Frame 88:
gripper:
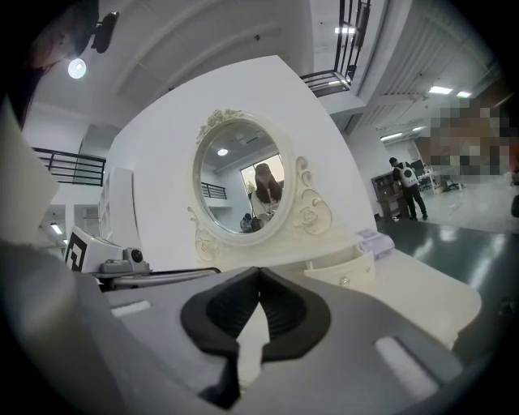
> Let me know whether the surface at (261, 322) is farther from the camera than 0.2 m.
yes
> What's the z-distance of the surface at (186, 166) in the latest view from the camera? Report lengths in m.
0.645 m
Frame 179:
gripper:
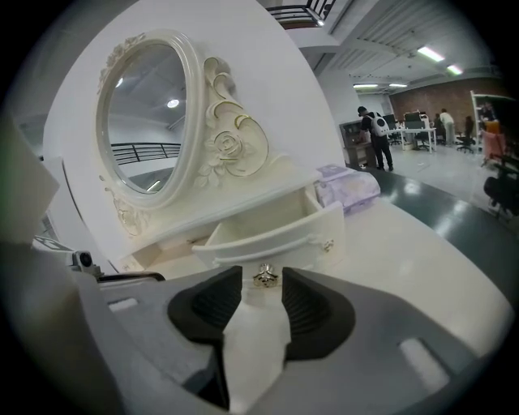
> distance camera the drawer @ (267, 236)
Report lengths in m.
0.106 m
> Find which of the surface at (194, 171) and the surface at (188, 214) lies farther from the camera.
the surface at (188, 214)
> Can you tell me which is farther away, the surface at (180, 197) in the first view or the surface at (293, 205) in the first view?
the surface at (180, 197) in the first view
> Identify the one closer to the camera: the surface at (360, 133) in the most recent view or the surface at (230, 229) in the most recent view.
the surface at (230, 229) in the most recent view
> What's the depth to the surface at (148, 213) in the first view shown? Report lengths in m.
0.798 m
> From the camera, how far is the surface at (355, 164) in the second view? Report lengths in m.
2.577 m
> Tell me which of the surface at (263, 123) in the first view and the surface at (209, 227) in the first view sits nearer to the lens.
the surface at (263, 123) in the first view
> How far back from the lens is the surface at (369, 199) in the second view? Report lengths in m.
0.161 m
